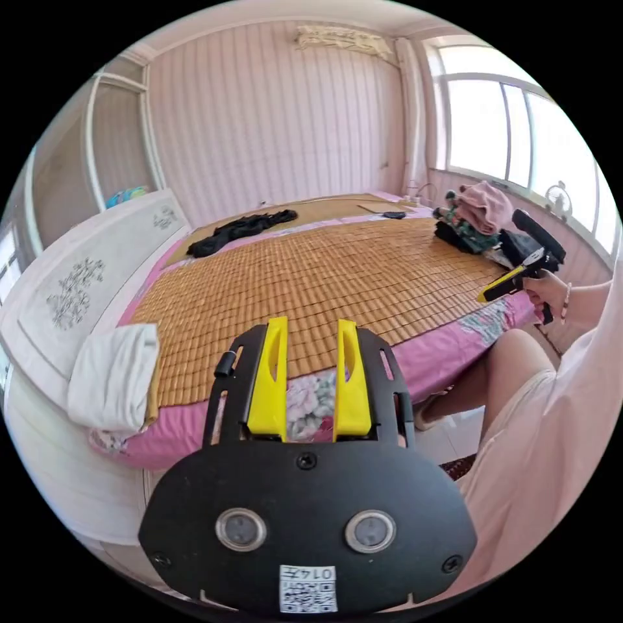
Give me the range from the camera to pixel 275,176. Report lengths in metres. 1.401
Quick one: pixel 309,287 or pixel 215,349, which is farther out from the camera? pixel 309,287
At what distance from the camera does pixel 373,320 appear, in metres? 0.427
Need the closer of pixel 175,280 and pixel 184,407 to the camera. pixel 184,407
